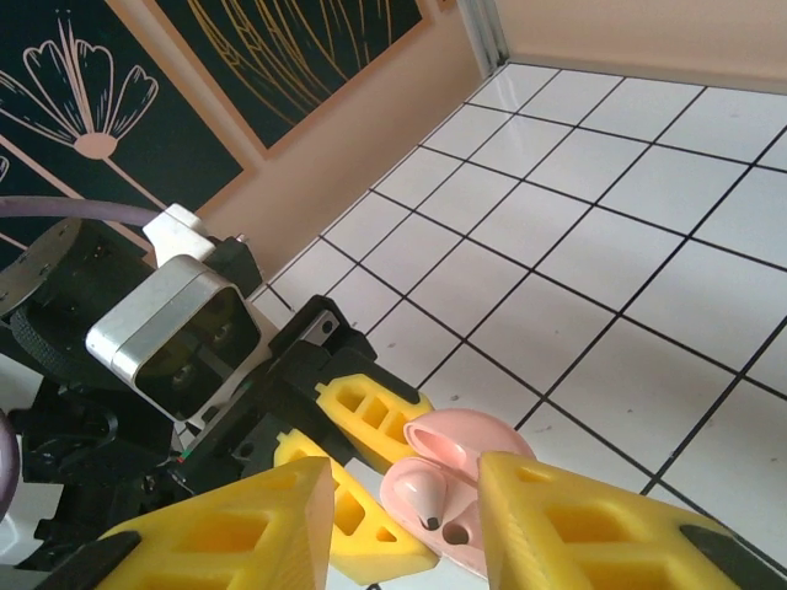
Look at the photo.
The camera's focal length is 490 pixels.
- Moving forward 420 millimetres along where it's aimed, does the hand stay short of the tile located at (x=715, y=300)? Reply YES or NO.
- NO
- Q: in the gripper's own frame, how should the end effector translate to align with the earbud located at (x=422, y=488)?
- 7 millimetres to the right, 43 millimetres down
- How deep is the earbud located at (x=422, y=488) relative to the fingertips, in the gripper's pointing direction?
- approximately 36 millimetres
- aligned with the pink charging case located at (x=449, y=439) within 17 millimetres? Reply YES or NO.
- NO
- Forward gap along the tool axis between gripper tips and the pink charging case?
- approximately 44 millimetres
- The tile located at (x=715, y=300), relative to the gripper: left side or right side?
- right
